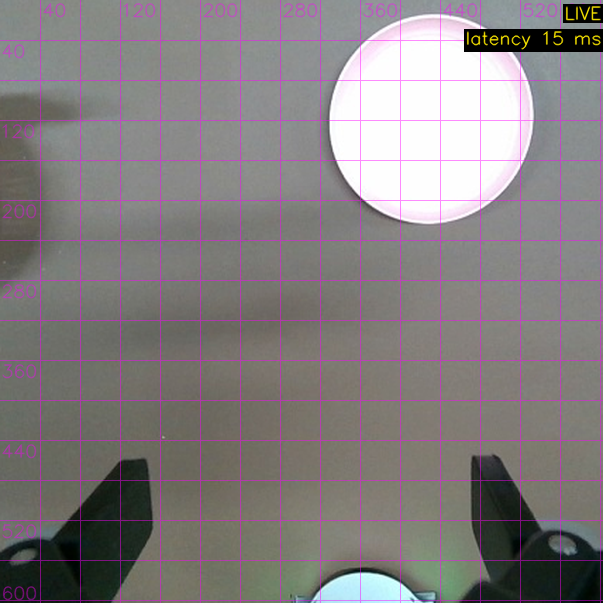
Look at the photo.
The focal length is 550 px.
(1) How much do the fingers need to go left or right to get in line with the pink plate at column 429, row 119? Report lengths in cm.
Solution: For the pink plate at column 429, row 119: 9.5 cm to the right.
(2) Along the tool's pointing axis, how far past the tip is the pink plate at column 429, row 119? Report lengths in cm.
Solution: 39.7 cm or so.
